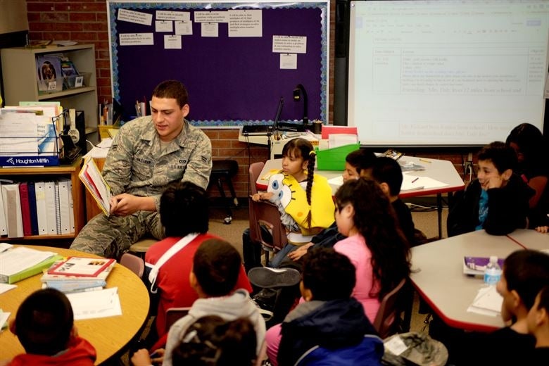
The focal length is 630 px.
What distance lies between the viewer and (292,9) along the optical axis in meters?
5.40

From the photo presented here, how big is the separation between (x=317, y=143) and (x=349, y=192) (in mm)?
2133

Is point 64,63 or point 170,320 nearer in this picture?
point 170,320

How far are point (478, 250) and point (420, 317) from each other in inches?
39.7

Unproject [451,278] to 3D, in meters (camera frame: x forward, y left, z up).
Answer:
(2.48, -0.70, -0.38)

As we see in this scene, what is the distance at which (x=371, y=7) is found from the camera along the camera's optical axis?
5.30m

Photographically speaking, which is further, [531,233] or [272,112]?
[272,112]

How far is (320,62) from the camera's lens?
18.0ft

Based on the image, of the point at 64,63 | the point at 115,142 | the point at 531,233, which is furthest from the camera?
the point at 64,63

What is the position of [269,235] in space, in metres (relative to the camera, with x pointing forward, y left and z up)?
(3.51, 0.03, -0.29)

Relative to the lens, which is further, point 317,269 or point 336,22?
point 336,22

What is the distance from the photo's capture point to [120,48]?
18.1ft

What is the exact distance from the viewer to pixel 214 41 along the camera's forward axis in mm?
5488

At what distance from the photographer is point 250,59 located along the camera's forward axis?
554cm

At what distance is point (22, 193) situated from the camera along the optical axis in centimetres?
370

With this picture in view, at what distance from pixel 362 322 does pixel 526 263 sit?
58cm

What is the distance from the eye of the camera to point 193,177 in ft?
11.6

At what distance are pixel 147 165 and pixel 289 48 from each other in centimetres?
234

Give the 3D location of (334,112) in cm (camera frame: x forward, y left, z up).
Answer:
(555, -53, 62)

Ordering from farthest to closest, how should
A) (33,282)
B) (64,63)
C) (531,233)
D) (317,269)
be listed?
(64,63), (531,233), (33,282), (317,269)

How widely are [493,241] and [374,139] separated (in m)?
2.79

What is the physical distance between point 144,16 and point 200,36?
51cm

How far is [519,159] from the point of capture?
12.8 feet
